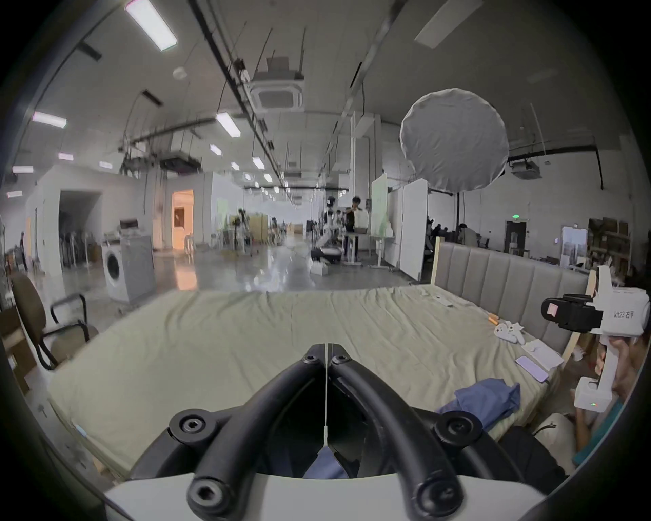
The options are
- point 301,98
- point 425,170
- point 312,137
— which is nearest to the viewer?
point 425,170

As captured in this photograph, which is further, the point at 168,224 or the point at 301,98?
the point at 168,224

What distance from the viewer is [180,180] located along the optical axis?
5577mm

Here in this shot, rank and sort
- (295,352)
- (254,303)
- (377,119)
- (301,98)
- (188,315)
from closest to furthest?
(295,352), (188,315), (254,303), (301,98), (377,119)

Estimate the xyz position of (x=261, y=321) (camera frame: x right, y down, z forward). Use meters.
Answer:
(-0.290, 0.269, 0.814)

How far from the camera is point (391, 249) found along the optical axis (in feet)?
14.122

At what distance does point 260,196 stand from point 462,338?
25.527 feet

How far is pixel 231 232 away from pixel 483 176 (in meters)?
6.699

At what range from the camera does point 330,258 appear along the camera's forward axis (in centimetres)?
436.6

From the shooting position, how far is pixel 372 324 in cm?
83.0

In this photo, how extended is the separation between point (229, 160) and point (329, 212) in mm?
5404

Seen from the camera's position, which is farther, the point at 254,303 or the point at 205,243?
the point at 205,243

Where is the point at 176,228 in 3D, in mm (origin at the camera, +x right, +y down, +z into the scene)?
(-5608, -1226, 5806)

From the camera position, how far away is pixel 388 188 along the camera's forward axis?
448.6cm

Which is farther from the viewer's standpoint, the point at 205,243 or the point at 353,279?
the point at 205,243

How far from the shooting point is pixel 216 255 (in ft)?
16.857

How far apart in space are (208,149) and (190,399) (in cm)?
848.4

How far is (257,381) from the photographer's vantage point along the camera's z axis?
0.455m

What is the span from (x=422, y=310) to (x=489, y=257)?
0.521m

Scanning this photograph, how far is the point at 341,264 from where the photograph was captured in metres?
4.421

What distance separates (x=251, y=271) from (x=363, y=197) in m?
4.335

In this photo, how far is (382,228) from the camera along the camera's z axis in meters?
4.227

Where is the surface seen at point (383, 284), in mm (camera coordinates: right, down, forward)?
(939, 370, 3039)
